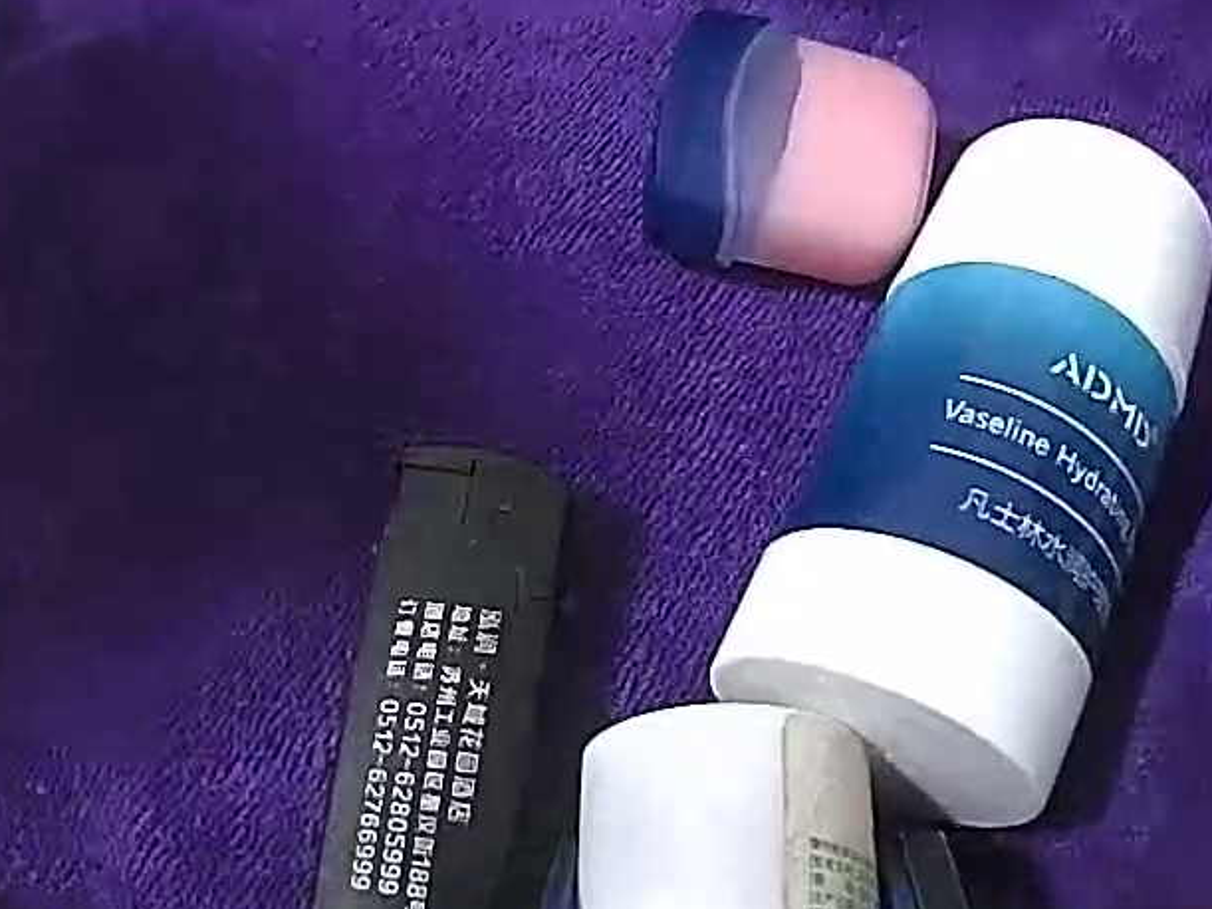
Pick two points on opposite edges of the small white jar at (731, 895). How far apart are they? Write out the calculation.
Physical size ~ 2.6 cm
Opposite edges: (578, 895), (877, 895)
Size in the image = 877 - 578 = 299 px
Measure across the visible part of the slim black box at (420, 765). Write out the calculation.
Physical size ~ 2.0 cm
Opposite edges: (338, 751), (530, 784)
Size in the image = sqrt((530 - 338)**2 + (784 - 751)**2) = 195 px
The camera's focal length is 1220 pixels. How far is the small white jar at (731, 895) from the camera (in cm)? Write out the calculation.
Distance from the camera = focal length * physical size / size in the image = 1220 * 2.6 / 299 = 10.6 cm
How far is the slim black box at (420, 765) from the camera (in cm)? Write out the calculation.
Distance from the camera = focal length * physical size / size in the image = 1220 * 2.0 / 195 = 12.5 cm
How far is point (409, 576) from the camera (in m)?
0.127
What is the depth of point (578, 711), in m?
0.133
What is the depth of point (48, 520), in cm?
13.8
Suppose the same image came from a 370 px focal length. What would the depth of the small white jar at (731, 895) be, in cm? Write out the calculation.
Distance from the camera = focal length * physical size / size in the image = 370 * 2.6 / 299 = 3.2 cm
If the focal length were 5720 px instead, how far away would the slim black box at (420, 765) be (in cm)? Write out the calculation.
Distance from the camera = focal length * physical size / size in the image = 5720 * 2.0 / 195 = 58.7 cm
